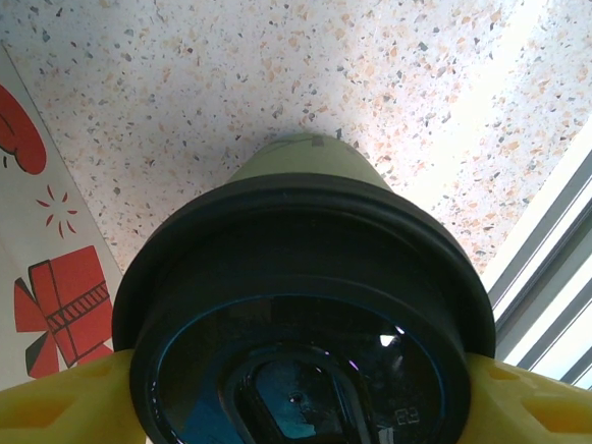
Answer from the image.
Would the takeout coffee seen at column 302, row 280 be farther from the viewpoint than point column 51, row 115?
No
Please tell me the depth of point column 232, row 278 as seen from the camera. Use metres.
0.067 m
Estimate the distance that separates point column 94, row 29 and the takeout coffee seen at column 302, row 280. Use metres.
0.157 m
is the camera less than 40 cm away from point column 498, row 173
Yes
